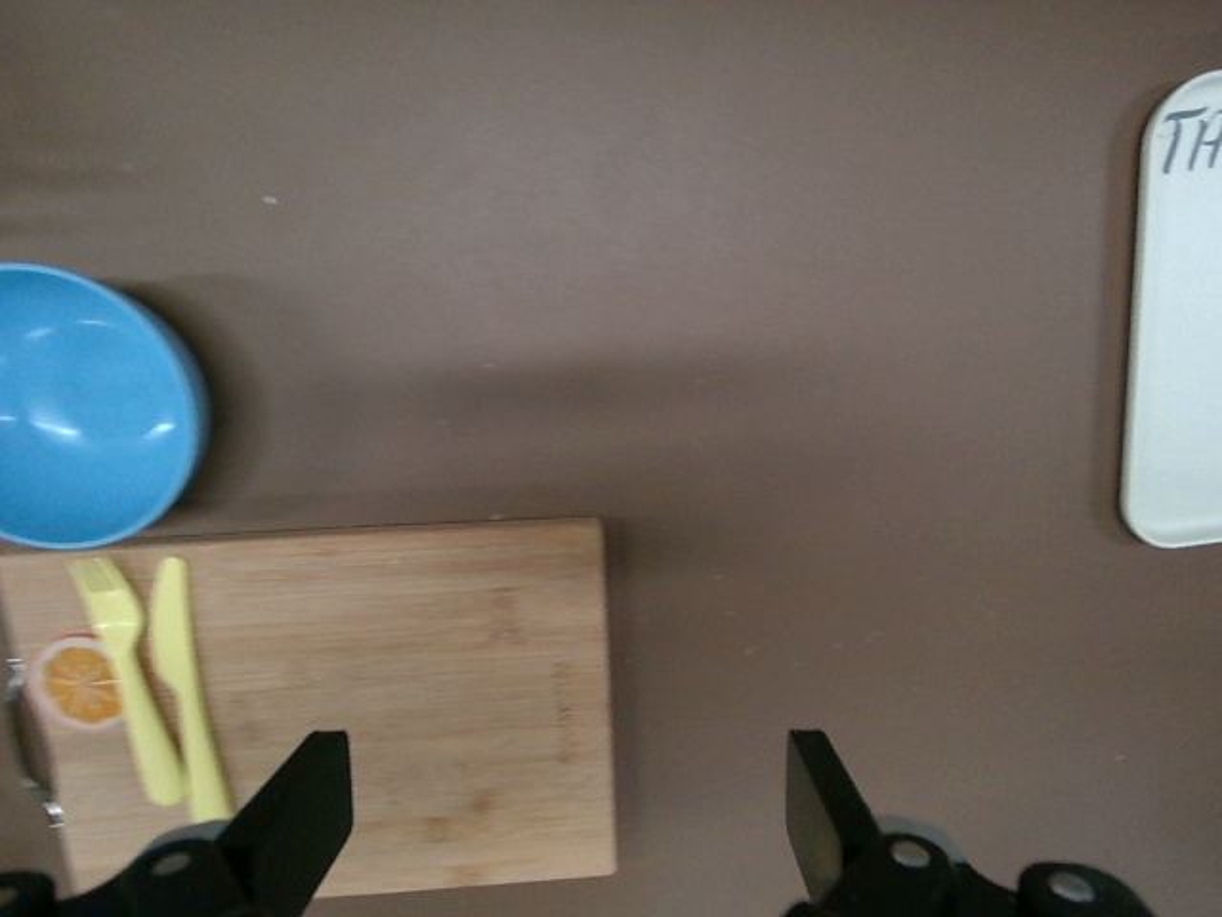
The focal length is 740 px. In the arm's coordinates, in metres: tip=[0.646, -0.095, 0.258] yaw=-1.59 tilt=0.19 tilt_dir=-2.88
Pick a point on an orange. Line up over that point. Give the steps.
Orange: pixel (73, 682)
Where the gripper would land: (572, 452)
Error right in the picture ≈ -0.284 m
Error up in the picture ≈ -0.116 m
Picture right, in the arm's axes = (cos(yaw), sin(yaw)) = (cos(-1.59), sin(-1.59)) = (-0.019, -1.000)
Picture up, in the arm's axes = (-sin(yaw), cos(yaw)) = (1.000, -0.019)
Move = error right * picture right + error up * picture up = -0.284 * (-0.019, -1.000) + (-0.116) * (1.000, -0.019) = (-0.111, 0.286) m
Goal = tip + move = (0.646, -0.095) + (-0.111, 0.286) = (0.535, 0.191) m
Length of the move = sqrt((-0.111)^2 + 0.286^2) = 0.307 m
Lined up before moving (within 0.02 m)? 0.307 >= 0.02, so no
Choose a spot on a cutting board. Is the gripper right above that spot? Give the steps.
Cutting board: pixel (447, 644)
Where the gripper would land: (572, 452)
Error right in the picture ≈ -0.076 m
Error up in the picture ≈ -0.106 m
Picture right, in the arm's axes = (cos(yaw), sin(yaw)) = (cos(-1.59), sin(-1.59)) = (-0.019, -1.000)
Picture up, in the arm's axes = (-sin(yaw), cos(yaw)) = (1.000, -0.019)
Move = error right * picture right + error up * picture up = -0.076 * (-0.019, -1.000) + (-0.106) * (1.000, -0.019) = (-0.105, 0.078) m
Goal = tip + move = (0.646, -0.095) + (-0.105, 0.078) = (0.541, -0.017) m
Length of the move = sqrt((-0.105)^2 + 0.078^2) = 0.131 m
Lined up (within 0.02 m)? 0.131 >= 0.02, so no
